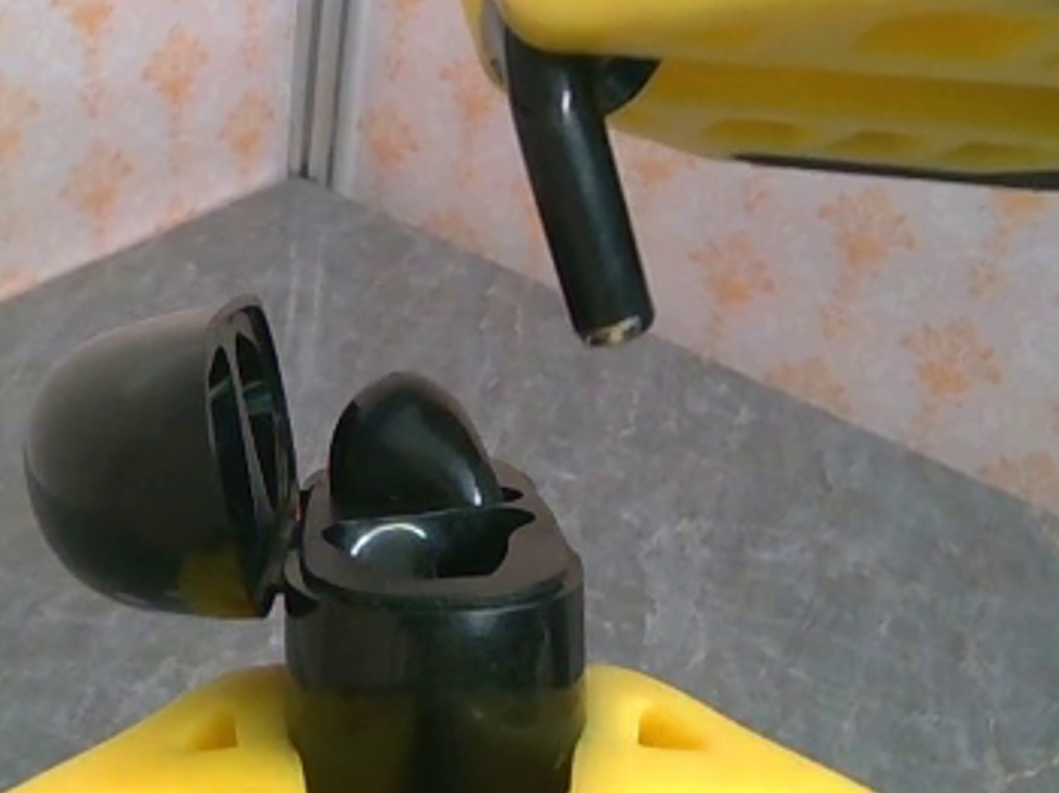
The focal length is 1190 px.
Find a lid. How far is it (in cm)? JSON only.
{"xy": [164, 485], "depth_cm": 7.1}
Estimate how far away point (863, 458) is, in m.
0.672
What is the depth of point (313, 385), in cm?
66.5
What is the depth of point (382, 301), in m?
0.759
